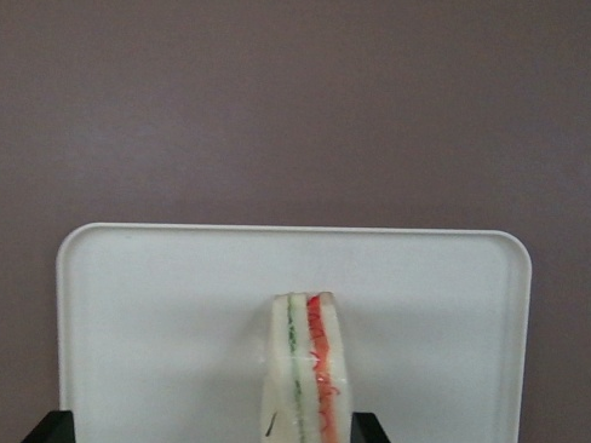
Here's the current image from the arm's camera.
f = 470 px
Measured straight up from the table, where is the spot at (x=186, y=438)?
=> It's 0.0 cm up.
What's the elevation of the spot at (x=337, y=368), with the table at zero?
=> Its height is 8.5 cm.
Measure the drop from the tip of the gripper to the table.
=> The drop is 21.9 cm.
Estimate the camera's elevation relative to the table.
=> The camera is at 37.7 cm.
